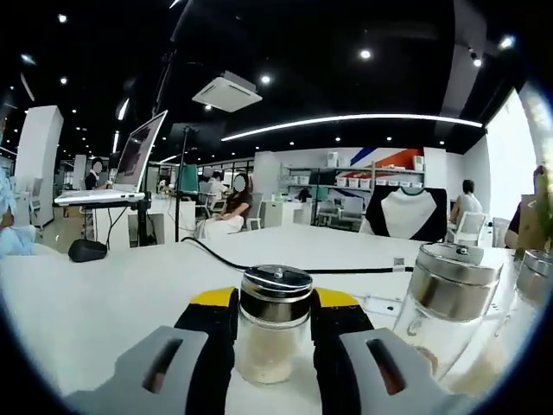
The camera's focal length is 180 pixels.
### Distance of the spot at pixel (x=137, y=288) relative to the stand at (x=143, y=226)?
roughly 0.43 m

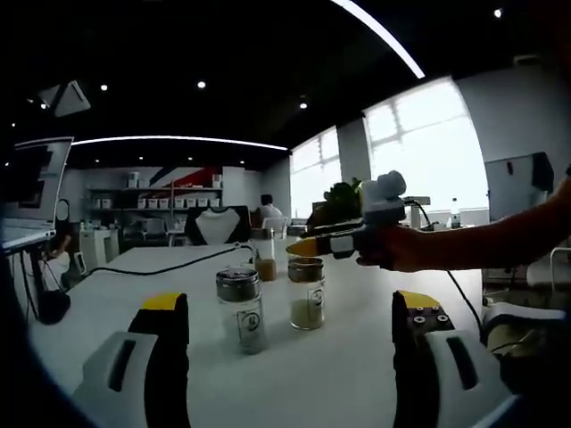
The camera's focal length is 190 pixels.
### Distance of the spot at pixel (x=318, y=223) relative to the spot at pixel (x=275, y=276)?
roughly 0.82 m

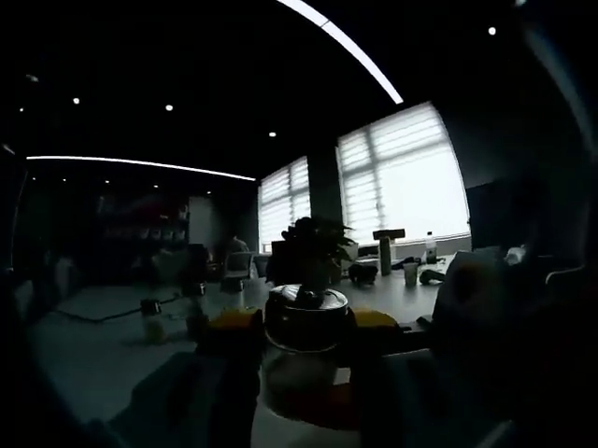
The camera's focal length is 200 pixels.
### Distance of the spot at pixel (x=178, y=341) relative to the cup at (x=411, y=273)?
roughly 0.82 m

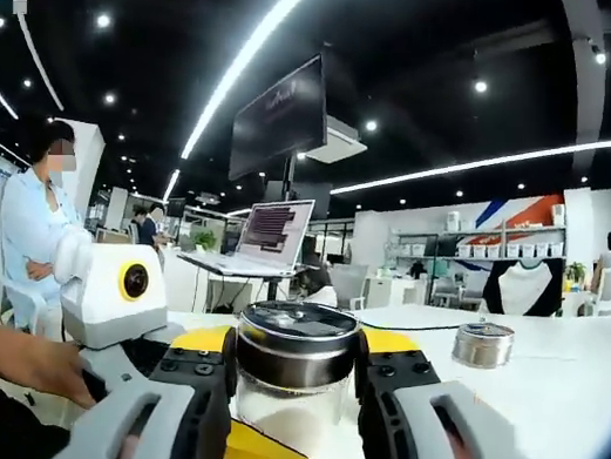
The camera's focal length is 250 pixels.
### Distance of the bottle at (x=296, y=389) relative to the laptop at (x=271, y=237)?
roughly 0.79 m

